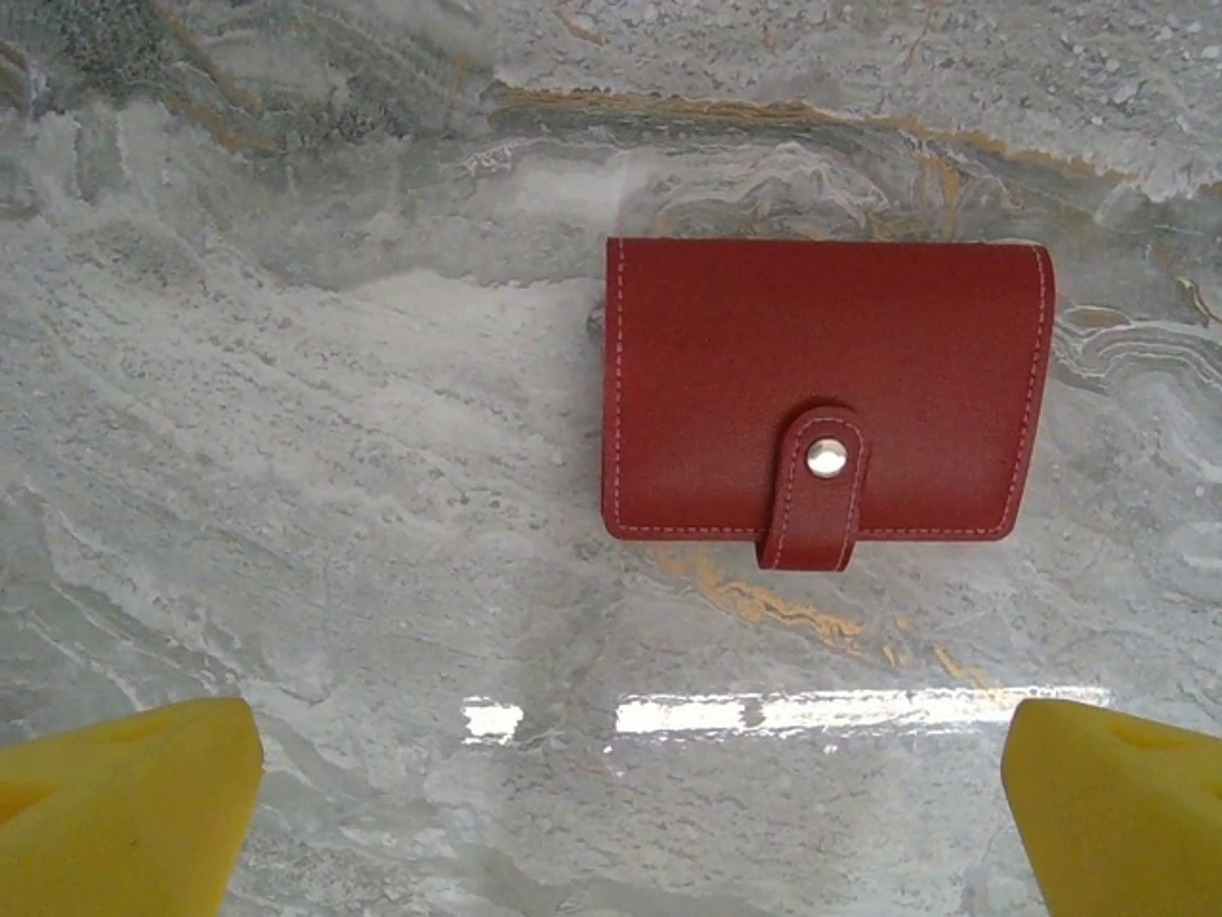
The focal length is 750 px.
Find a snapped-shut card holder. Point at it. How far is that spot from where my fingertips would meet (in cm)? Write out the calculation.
Where the fingertips would meet: pixel (630, 741), depth ≈ 9.3 cm
Snapped-shut card holder: pixel (825, 373), depth ≈ 17.7 cm
Forward = object depth - fingertip depth = 17.7 - 9.3 = 8.4 cm
Right of the fingertips ≈ 4.7 cm
Down from the fingertips ≈ -5.5 cm
Distance = √(forward² + right² + down²) = √(8.4² + 4.7² + (-5.5)²) = 11.1 cm
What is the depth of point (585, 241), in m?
0.191
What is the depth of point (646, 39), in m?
0.184
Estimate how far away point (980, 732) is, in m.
0.214
